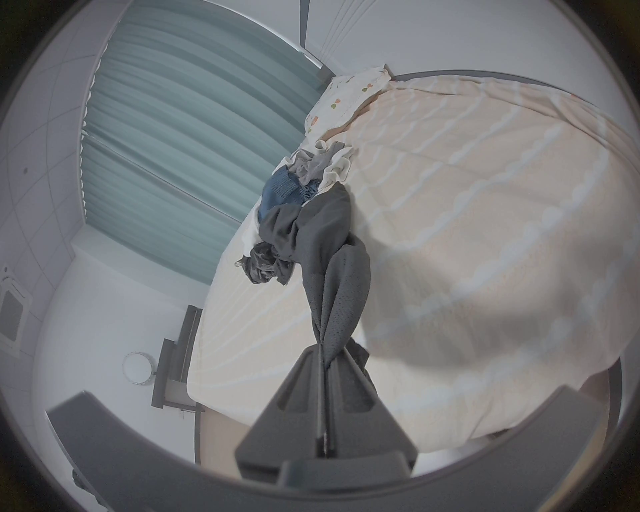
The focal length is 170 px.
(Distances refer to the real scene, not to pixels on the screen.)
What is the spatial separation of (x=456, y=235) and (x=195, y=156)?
199.2 cm

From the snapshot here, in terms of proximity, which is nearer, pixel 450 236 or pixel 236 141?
pixel 450 236

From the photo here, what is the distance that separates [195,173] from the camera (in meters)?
1.413

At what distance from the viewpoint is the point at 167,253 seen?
2115mm

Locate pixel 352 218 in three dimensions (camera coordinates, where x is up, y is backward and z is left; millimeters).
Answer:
(66, -296, -58)

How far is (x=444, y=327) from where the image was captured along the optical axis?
0.125 metres

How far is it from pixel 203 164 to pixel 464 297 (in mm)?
2003

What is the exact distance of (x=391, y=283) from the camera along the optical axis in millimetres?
187

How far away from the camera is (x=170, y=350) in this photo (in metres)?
1.811

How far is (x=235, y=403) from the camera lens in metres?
0.346

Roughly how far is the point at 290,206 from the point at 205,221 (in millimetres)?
1986

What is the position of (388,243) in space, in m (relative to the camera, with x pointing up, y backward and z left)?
(0.017, -0.214, -0.090)

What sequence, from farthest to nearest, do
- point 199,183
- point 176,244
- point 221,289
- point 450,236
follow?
1. point 176,244
2. point 199,183
3. point 221,289
4. point 450,236

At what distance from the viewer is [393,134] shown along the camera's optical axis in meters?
0.308

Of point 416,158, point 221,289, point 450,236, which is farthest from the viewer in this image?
point 221,289

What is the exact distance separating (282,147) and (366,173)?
141.0 cm

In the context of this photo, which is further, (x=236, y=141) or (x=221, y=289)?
(x=236, y=141)

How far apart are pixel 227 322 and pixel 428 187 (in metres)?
0.771

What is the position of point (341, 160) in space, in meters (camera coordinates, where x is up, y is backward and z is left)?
(0.231, -0.384, -0.054)

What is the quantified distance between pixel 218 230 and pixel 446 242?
2.310 metres

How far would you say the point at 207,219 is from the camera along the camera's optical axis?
183.4 cm

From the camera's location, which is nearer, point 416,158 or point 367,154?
point 416,158

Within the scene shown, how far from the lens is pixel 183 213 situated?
1.708 metres
